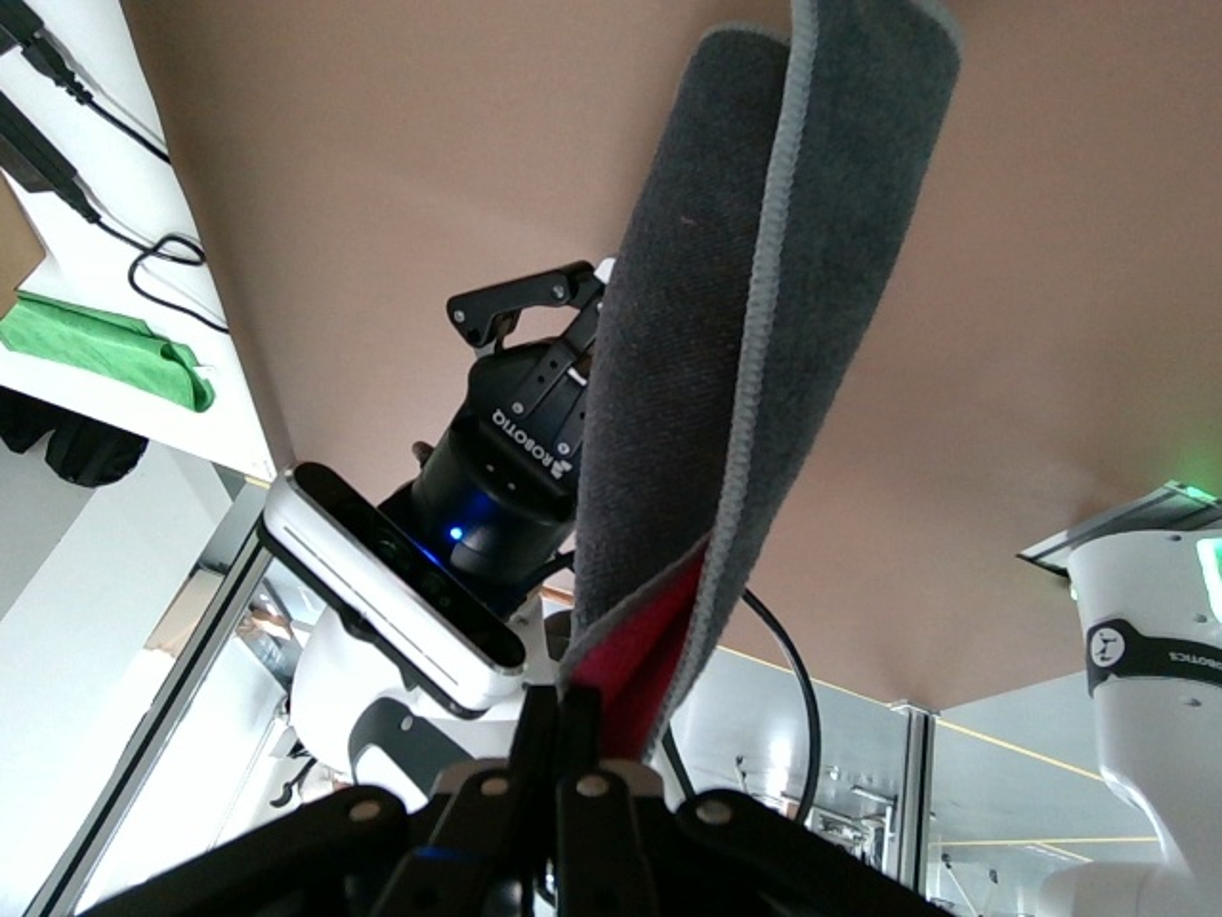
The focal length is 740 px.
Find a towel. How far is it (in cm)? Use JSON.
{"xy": [778, 199], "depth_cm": 17.4}
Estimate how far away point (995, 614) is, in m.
0.907
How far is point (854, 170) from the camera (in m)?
0.181
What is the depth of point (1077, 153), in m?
0.427
